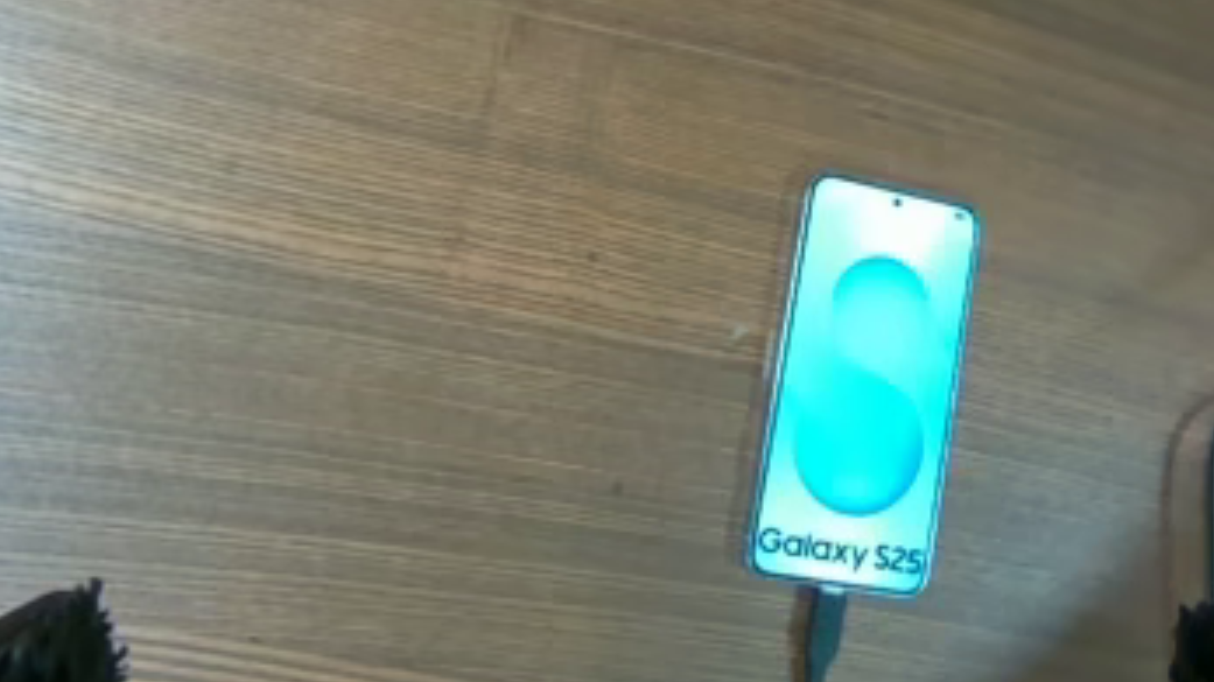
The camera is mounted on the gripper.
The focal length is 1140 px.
If the camera pans right, does the phone leave the frame earlier or later than whatever is at the centre right now? Later
Which half of the frame is the better place to drop a tool that must not touch the phone, right or left? Left
